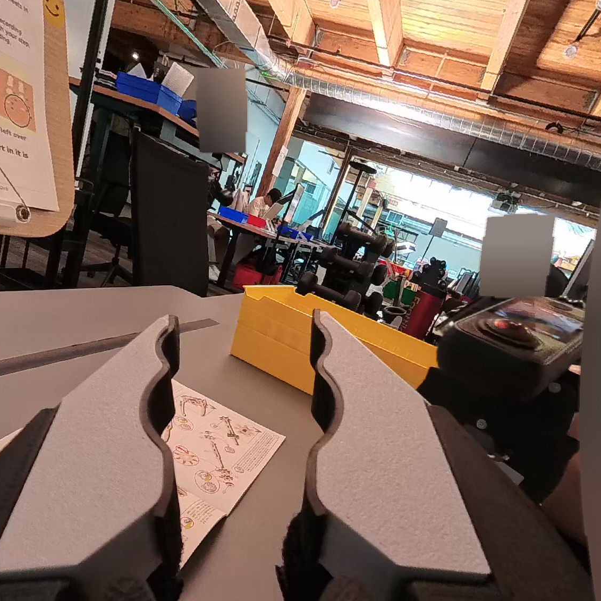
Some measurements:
Q: how far between the spot at (320, 289) and the spot at (520, 439)
(in meters)
A: 1.00 metres
Q: Compute the depth of the spot at (520, 439) in camera coordinates. (in meters)
A: 0.25 metres
Q: The spot at (162, 362) nearer to the lens than the spot at (203, 285)?
A: yes
Q: Please tell me the depth of the spot at (320, 289) as seen from the camera. (in meters)
A: 1.25 metres
